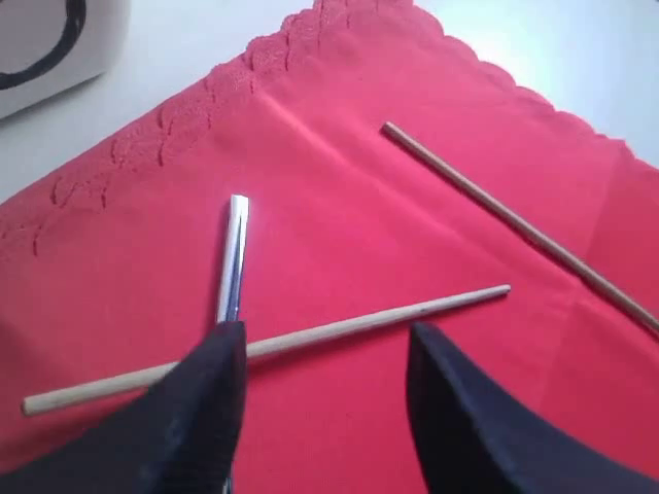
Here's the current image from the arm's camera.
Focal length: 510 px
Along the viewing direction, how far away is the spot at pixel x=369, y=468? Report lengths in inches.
8.4 inches
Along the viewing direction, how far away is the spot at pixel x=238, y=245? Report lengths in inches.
9.8 inches
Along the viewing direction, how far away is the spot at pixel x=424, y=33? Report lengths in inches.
16.2 inches
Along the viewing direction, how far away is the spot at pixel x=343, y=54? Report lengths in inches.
14.0 inches
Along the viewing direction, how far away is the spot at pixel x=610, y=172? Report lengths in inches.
15.1 inches
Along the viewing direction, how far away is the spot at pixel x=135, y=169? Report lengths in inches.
9.9 inches
